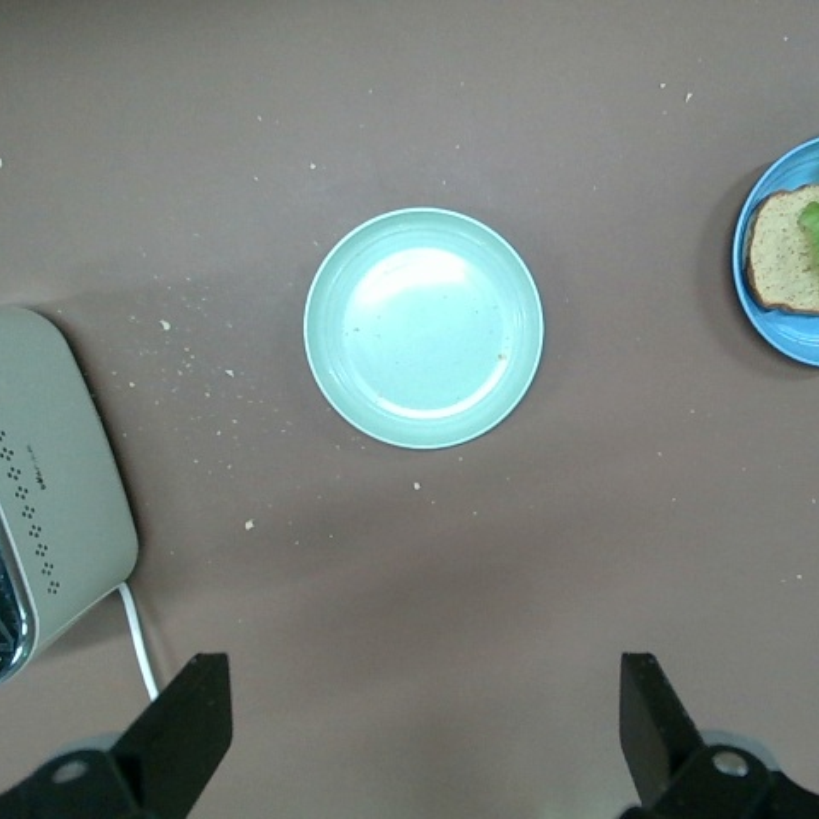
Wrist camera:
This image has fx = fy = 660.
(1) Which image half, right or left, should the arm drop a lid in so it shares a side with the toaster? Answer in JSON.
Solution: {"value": "left"}
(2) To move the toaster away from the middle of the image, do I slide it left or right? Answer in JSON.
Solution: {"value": "left"}
